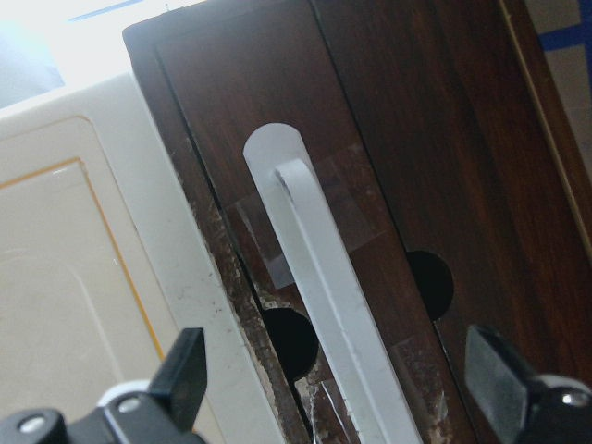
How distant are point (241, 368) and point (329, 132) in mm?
126

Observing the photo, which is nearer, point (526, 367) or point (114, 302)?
point (526, 367)

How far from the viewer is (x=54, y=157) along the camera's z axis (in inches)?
8.01

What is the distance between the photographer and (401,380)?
22.5 centimetres

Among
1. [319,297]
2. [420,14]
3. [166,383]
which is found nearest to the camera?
[166,383]

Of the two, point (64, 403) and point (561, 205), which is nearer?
point (64, 403)

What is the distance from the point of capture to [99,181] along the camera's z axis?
0.678ft

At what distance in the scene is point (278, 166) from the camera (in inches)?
7.53

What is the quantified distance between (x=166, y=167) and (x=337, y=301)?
0.10 metres

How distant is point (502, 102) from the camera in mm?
232

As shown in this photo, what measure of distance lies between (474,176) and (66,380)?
22.9 centimetres

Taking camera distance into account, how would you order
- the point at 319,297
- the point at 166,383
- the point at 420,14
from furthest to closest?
the point at 420,14 → the point at 319,297 → the point at 166,383

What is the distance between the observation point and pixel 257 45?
8.35 inches

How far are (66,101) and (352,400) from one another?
198 millimetres

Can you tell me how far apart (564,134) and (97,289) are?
256 mm

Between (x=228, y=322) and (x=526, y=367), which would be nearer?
(x=526, y=367)

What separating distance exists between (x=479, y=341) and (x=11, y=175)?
209 mm

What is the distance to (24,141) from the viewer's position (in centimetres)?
20.1

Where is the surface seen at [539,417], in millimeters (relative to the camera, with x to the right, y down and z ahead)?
(50, 42, 92)

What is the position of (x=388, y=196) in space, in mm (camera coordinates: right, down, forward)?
(44, -12, 224)

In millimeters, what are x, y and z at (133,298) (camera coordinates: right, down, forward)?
(-82, 38, 210)

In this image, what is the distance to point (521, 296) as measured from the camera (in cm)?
23.4

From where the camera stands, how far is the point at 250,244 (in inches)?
8.34
